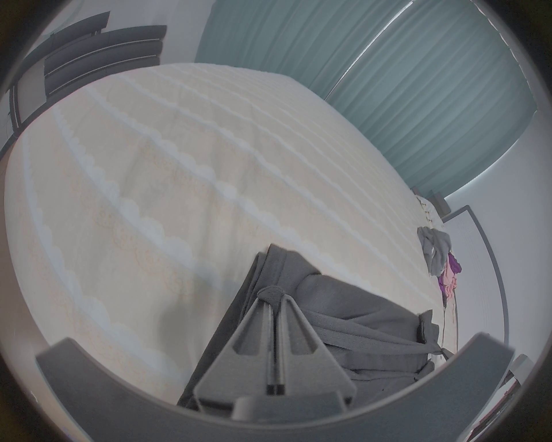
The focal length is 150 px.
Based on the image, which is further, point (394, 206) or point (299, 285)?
point (394, 206)

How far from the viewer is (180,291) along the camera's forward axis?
0.091 m

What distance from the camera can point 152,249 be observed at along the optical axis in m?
0.093

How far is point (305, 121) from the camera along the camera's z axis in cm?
37.2

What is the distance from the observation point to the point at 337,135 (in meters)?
0.461

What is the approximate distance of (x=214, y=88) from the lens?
9.76 inches

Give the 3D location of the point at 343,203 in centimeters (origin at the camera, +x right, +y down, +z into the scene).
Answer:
(12.3, -3.2, 25.3)

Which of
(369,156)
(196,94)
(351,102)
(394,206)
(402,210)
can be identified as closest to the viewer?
(196,94)

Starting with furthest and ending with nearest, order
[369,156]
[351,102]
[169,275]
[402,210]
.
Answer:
[351,102], [369,156], [402,210], [169,275]

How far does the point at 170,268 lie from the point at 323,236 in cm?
17.1

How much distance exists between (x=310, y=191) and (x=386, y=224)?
0.836 feet

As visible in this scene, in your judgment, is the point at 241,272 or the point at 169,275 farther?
the point at 241,272

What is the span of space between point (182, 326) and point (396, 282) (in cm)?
35.2

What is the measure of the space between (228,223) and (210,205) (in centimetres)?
2.4

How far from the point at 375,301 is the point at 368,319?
27mm

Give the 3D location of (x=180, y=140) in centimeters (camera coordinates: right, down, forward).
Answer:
(-11.5, -9.7, 14.8)

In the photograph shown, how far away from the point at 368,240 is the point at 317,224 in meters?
0.127

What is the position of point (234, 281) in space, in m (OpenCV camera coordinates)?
(-0.034, 0.050, 0.115)

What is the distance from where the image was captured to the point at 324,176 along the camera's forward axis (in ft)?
0.863

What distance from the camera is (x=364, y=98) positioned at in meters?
0.981

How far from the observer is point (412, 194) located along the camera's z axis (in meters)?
0.908

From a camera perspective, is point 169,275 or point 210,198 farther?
point 210,198

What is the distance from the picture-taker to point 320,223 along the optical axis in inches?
7.77
